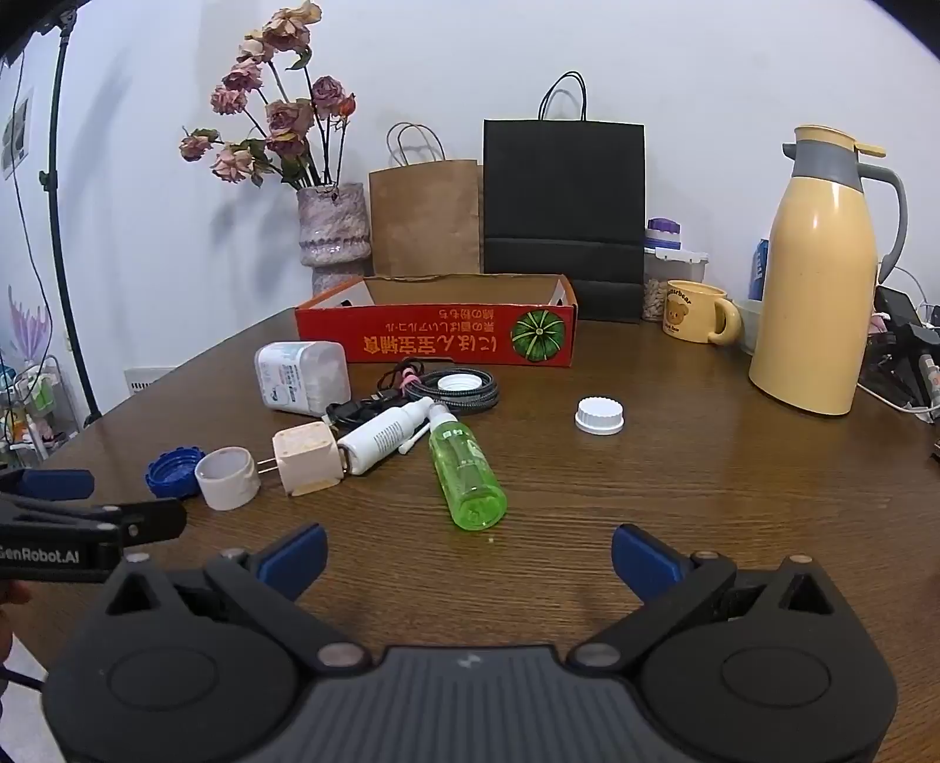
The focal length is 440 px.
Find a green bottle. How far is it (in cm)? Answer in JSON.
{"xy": [474, 496], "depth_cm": 23.9}
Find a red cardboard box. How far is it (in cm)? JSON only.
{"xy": [504, 318], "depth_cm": 46.1}
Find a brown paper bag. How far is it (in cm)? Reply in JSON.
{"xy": [426, 208], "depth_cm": 68.9}
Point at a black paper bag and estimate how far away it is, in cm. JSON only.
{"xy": [563, 186], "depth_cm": 59.0}
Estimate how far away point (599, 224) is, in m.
0.60
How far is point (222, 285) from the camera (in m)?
0.90
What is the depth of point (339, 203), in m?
0.66
